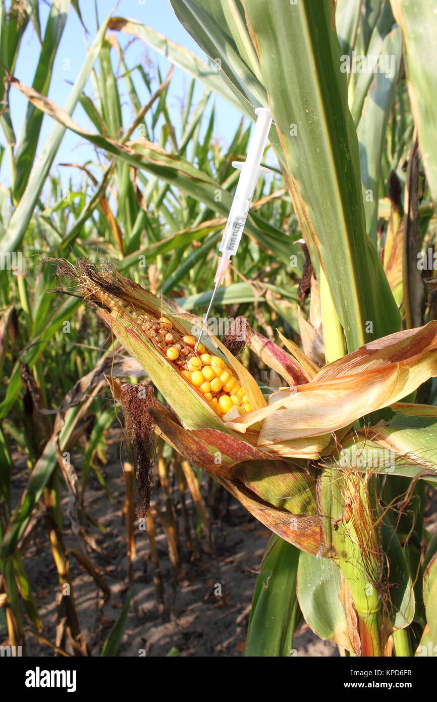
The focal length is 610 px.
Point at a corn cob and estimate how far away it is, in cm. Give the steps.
Pixel: (186, 358)
Edges: (94, 291), (250, 411)
Size in pixels = √((250 - 94)² + (411 - 291)²) = 197 px
Physical size ≈ 13.0 cm
Distance from the camera = focal length × physical size / size in pixels = 610 × 13.0 / 197 = 40.3 cm
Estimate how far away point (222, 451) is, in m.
0.360
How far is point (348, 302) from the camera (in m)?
0.379
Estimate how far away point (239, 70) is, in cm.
39.3
